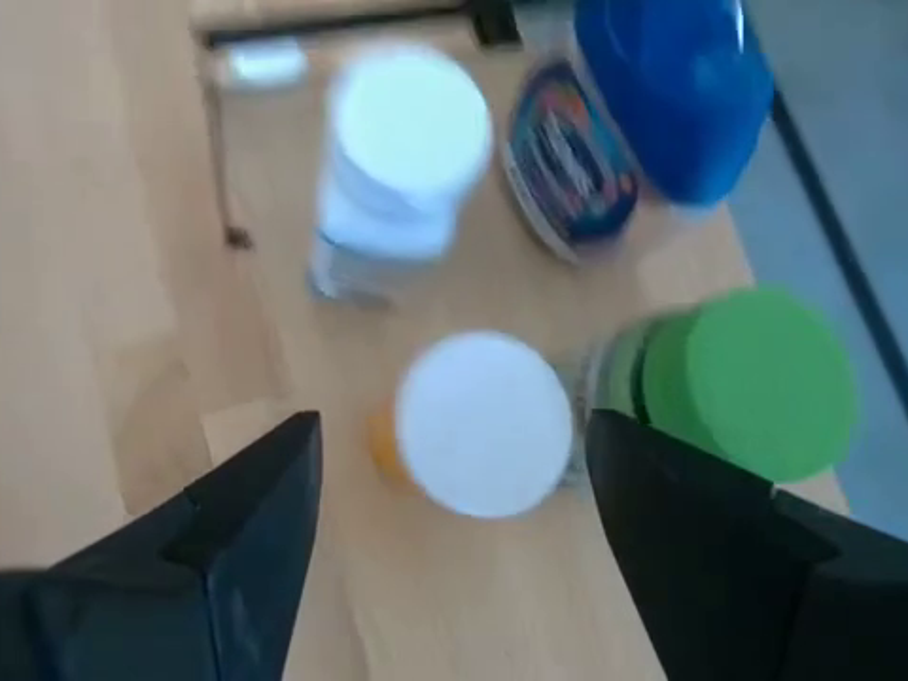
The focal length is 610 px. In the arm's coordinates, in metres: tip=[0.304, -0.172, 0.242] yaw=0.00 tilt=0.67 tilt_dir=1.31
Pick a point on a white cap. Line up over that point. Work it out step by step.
White cap: pixel (481, 400)
Spot straight below the gripper: (408, 458)
Gap right in the picture ≈ 0.018 m
Gap up in the picture ≈ 0.014 m
Picture right, in the arm's axes = (cos(yaw), sin(yaw)) = (cos(0.00), sin(0.00)) = (1.000, 0.000)
Picture up, in the arm's axes = (-sin(yaw), cos(yaw)) = (0.000, 1.000)
Move = gap right × picture right + gap up × picture up = 0.018 × (1.000, 0.000) + 0.014 × (0.000, 1.000) = (0.018, 0.014) m
Goal = tip + move = (0.304, -0.172) + (0.018, 0.014) = (0.322, -0.158) m
Distance to move = √(0.018² + 0.014²) = 0.023 m
Already lined up (within 0.02 m)? 0.023 ≥ 0.02, so no
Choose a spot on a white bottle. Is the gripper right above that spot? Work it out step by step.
White bottle: pixel (409, 122)
Spot straight below the gripper: (408, 458)
Gap right in the picture ≈ -0.004 m
Gap up in the picture ≈ 0.074 m
Picture right, in the arm's axes = (cos(yaw), sin(yaw)) = (cos(0.00), sin(0.00)) = (1.000, 0.000)
Picture up, in the arm's axes = (-sin(yaw), cos(yaw)) = (0.000, 1.000)
Move = gap right × picture right + gap up × picture up = -0.004 × (1.000, 0.000) + 0.074 × (0.000, 1.000) = (-0.004, 0.074) m
Goal = tip + move = (0.304, -0.172) + (-0.004, 0.074) = (0.300, -0.098) m
Distance to move = √((-0.004)² + 0.074²) = 0.074 m
Lined up (within 0.02 m)? 0.074 ≥ 0.02, so no
